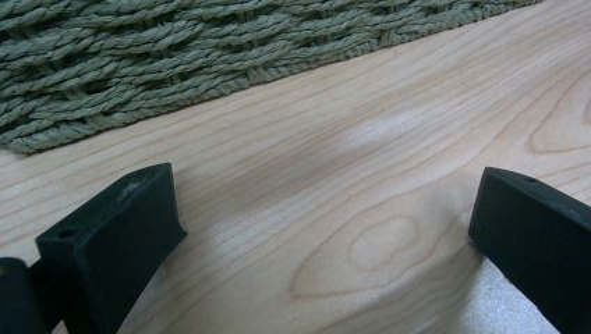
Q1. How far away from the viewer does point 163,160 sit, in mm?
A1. 106 millimeters

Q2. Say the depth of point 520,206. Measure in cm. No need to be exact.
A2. 7 centimeters

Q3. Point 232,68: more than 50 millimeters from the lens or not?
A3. yes

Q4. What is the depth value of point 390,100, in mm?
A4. 117 millimeters

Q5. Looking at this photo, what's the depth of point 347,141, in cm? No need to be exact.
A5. 11 centimeters

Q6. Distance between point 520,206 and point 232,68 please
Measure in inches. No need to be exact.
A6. 4 inches

